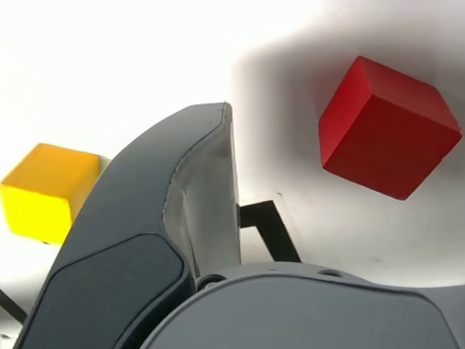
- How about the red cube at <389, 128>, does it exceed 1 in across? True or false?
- true
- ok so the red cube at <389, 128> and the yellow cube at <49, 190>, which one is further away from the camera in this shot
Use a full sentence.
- Comparing how far the red cube at <389, 128> and the yellow cube at <49, 190> are from the camera, the farther is the yellow cube.
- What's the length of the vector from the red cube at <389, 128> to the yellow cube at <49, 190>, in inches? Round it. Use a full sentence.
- The vector from the red cube at <389, 128> to the yellow cube at <49, 190> has a length of 7 in.
